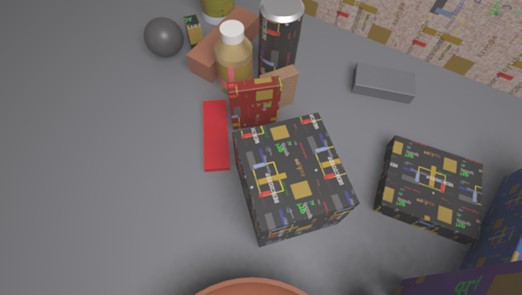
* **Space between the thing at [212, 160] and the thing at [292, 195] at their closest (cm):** 0.8
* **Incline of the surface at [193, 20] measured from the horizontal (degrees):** 0
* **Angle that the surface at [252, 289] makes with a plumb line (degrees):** 29
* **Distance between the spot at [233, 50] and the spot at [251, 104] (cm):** 7.2
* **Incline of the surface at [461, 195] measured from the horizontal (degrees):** 0
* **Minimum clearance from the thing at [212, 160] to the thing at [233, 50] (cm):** 1.4
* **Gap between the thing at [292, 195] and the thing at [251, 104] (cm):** 4.7
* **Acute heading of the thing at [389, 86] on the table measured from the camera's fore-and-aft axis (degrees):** 80
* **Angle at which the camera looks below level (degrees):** 62
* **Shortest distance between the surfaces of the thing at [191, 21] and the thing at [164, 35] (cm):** 0.7
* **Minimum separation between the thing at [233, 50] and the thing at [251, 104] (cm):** 4.2
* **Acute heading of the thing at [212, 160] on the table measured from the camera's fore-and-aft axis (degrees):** 9
